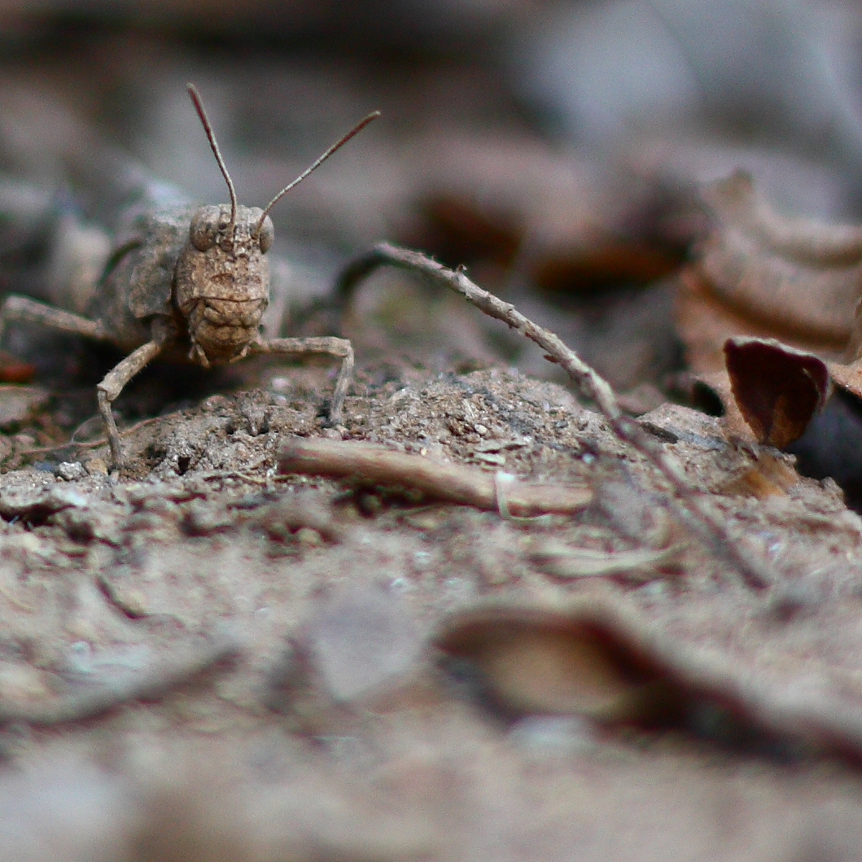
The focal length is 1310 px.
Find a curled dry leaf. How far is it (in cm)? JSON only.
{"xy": [555, 662], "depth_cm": 6.0}
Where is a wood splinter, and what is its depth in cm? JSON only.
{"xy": [589, 391], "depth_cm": 7.5}
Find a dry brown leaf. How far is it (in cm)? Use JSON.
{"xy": [776, 387], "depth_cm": 7.9}
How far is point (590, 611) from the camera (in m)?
0.061
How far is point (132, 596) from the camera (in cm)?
6.7
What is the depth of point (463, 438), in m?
0.077
